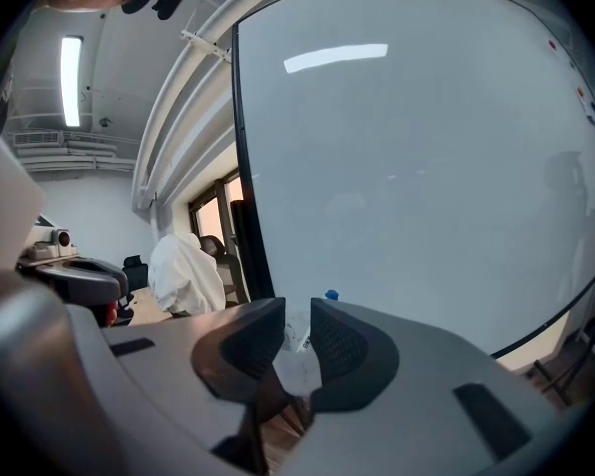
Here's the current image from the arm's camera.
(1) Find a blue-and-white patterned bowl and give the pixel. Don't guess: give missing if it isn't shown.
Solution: missing
(2) Depth reading at the spot at 416,294?
Solution: 5.6 inches
(3) If you measured straight from the spot at 356,162 to the whiteboard at 429,175 with a ruler, what would you get? Don't guess: give missing if it isn't shown.
Solution: 3.2 inches
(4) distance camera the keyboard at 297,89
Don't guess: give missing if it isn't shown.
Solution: missing
(5) How far does the camera sit from the spot at 290,167?
Solution: 6.9 inches
